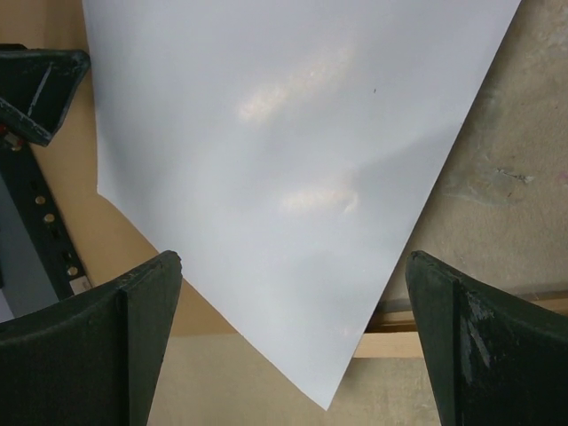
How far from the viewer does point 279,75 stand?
0.691ft

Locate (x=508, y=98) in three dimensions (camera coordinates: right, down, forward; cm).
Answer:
(8.6, -4.4, 14.5)

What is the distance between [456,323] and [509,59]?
0.10 m

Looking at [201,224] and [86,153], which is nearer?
[201,224]

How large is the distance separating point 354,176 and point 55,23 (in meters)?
0.32

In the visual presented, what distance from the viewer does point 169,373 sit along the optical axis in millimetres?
417

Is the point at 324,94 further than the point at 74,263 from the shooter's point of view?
No

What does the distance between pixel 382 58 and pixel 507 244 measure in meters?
0.10

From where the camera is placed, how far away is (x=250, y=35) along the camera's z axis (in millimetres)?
215

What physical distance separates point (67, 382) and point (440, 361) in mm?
98

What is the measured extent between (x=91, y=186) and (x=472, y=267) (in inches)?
14.34

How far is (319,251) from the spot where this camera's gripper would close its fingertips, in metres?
0.08

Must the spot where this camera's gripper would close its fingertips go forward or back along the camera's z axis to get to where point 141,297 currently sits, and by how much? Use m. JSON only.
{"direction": "back", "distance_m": 0.038}

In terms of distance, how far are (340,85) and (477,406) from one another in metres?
0.15

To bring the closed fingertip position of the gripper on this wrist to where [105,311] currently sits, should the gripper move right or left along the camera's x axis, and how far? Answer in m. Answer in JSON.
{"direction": "left", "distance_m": 0.046}

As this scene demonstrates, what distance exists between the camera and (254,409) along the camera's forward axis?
0.33m

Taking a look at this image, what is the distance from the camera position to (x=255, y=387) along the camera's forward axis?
31.7 centimetres

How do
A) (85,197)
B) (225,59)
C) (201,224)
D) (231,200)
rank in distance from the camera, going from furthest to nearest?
1. (85,197)
2. (201,224)
3. (231,200)
4. (225,59)

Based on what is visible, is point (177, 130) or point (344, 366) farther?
point (177, 130)

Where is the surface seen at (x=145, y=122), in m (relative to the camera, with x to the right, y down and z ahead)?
(-0.107, -0.070, 0.301)

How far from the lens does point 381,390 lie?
22.9cm

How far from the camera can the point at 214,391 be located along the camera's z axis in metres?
0.36

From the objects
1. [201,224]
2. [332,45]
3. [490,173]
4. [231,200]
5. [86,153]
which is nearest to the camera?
[490,173]

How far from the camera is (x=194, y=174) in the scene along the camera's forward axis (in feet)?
0.92

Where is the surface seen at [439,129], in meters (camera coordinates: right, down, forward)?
(0.067, -0.036, 0.164)

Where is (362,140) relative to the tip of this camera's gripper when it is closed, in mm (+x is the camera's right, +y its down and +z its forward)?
(35, -53, 40)

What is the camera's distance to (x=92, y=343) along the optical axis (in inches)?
3.39
